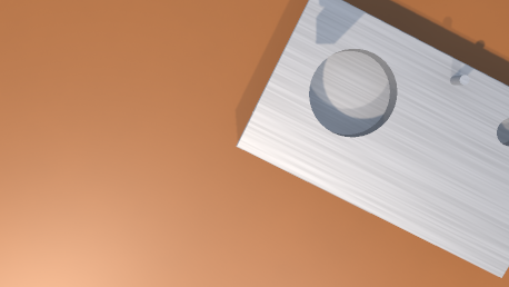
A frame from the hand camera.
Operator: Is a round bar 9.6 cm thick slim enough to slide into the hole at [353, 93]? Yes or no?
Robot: no
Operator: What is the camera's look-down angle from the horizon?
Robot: 83 degrees
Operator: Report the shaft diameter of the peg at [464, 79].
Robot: 0.5 cm
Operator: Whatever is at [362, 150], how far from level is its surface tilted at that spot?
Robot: 0 degrees
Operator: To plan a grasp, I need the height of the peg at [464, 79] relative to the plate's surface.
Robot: 1.0 cm
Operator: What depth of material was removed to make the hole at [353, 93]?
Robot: 1.2 cm
